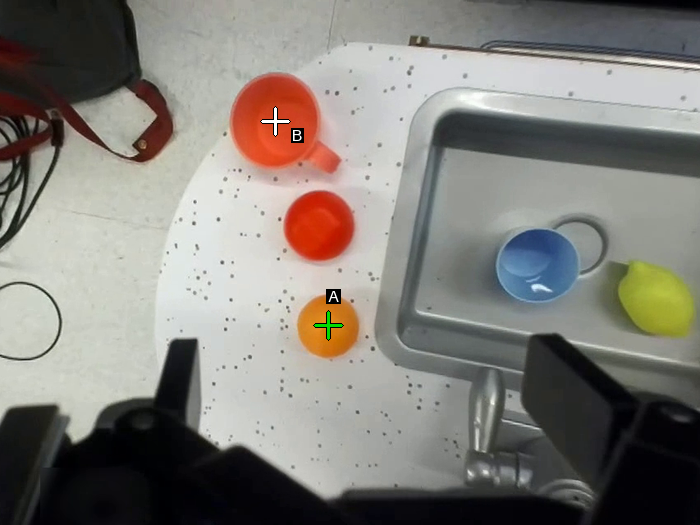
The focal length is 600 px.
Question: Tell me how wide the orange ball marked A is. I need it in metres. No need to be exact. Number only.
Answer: 0.04

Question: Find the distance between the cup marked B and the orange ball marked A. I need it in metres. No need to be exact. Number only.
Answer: 0.14

